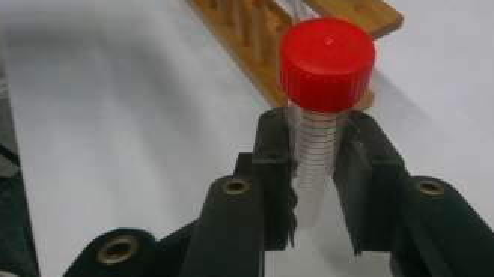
Q: The cap at 327,47 width?
A: around 1.6 cm
Q: From where this photo was taken, how far away is the cap at 327,47?
A: around 6.0 cm
